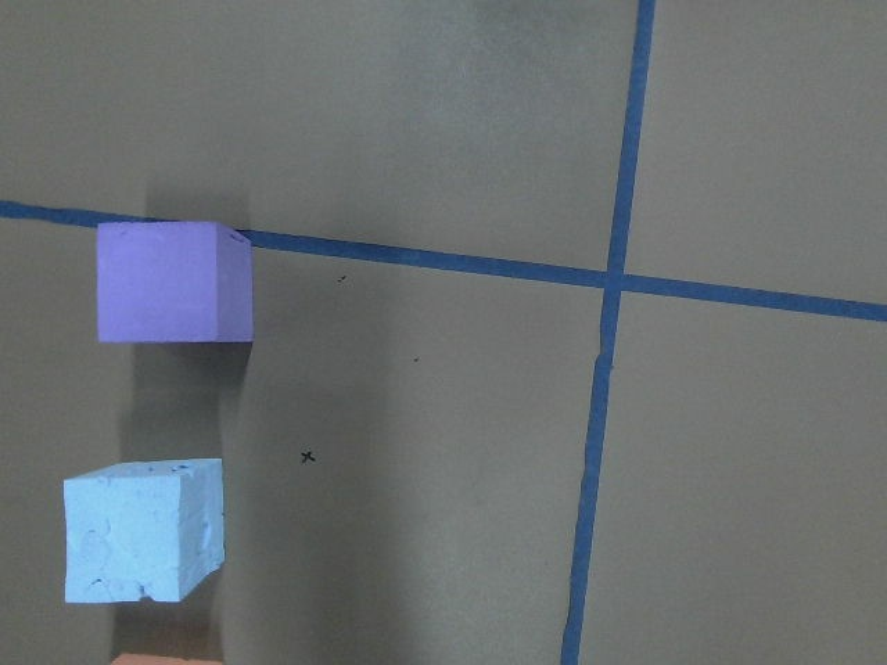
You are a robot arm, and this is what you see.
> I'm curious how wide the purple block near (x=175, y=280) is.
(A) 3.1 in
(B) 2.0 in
A
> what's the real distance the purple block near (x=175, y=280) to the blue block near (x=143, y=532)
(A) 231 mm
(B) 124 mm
B
